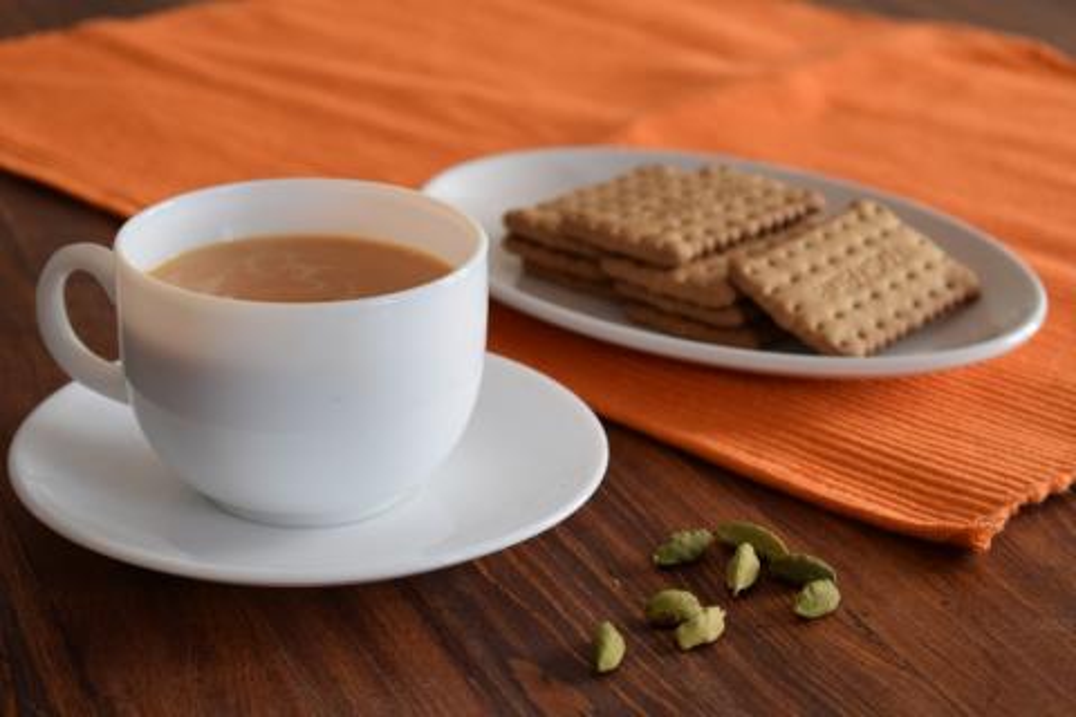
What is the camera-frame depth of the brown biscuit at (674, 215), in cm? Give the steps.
Opposite edges: (557, 202), (822, 209)
Real size across the line of sight: about 8.4 cm
Apparent size = sqrt((822 - 557)^2 + (209 - 202)^2) = 265 px
Focal length: about 2420 px
Depth = focal length * real size / apparent size = 2420 * 8.4 / 265 = 76.7 cm
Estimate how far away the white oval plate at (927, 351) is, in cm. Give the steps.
Opposite edges: (423, 191), (1042, 281)
Real size across the line of sight: about 19.7 cm
Apparent size = sqrt((1042 - 423)^2 + (281 - 191)^2) = 626 px
Depth = focal length * real size / apparent size = 2420 * 19.7 / 626 = 76.2 cm
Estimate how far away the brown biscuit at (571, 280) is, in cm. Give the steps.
Opposite edges: (522, 267), (612, 293)
Real size across the line of sight: about 3.0 cm
Apparent size = sqrt((612 - 522)^2 + (293 - 267)^2) = 94 px
Depth = focal length * real size / apparent size = 2420 * 3.0 / 94 = 77.2 cm
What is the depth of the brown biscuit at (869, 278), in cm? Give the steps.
Opposite edges: (731, 267), (978, 292)
Real size across the line of sight: about 7.5 cm
Apparent size = sqrt((978 - 731)^2 + (292 - 267)^2) = 248 px
Depth = focal length * real size / apparent size = 2420 * 7.5 / 248 = 73.2 cm
